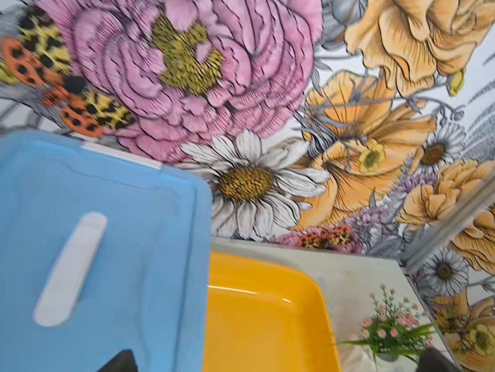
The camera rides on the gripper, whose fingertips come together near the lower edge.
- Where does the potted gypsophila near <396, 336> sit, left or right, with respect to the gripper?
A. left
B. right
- B
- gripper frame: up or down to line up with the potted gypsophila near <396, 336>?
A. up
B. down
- B
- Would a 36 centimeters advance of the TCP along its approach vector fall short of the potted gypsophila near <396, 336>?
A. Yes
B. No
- B
